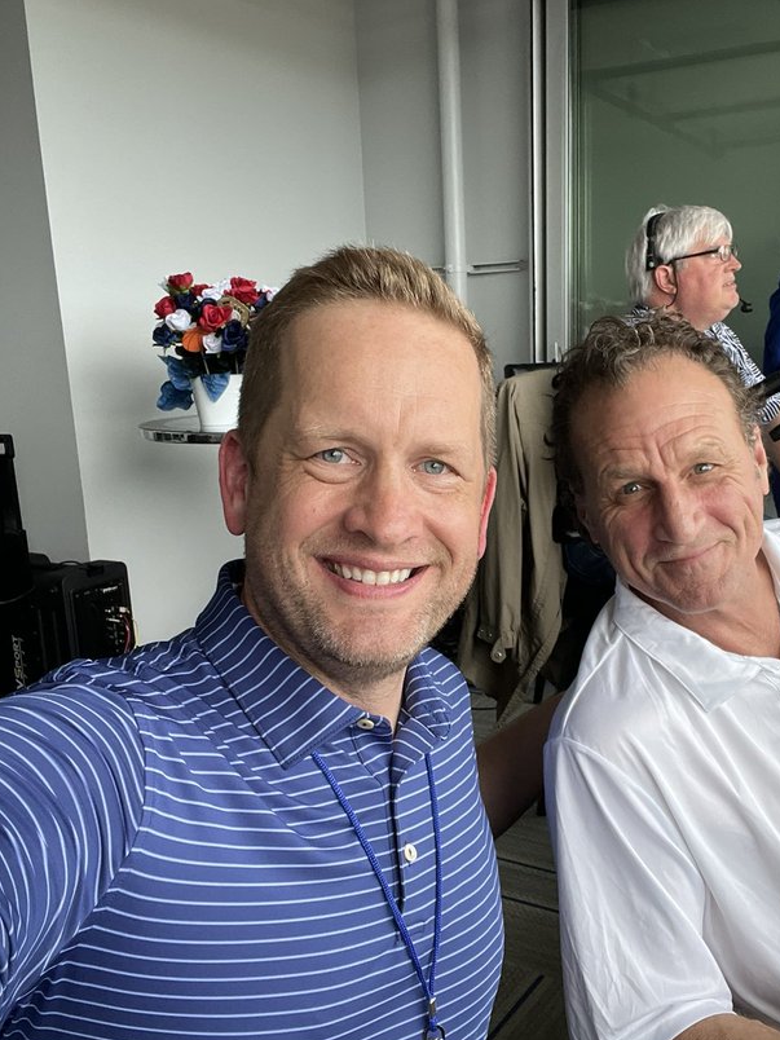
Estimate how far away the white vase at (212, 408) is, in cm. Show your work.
Edges: (226, 375), (226, 432)
Physical size ≈ 18.2 cm
Size in the image = 432 - 375 = 57 px
Focal length ≈ 970 px
Depth = focal length × physical size / size in the image = 970 × 18.2 / 57 = 309.7 cm
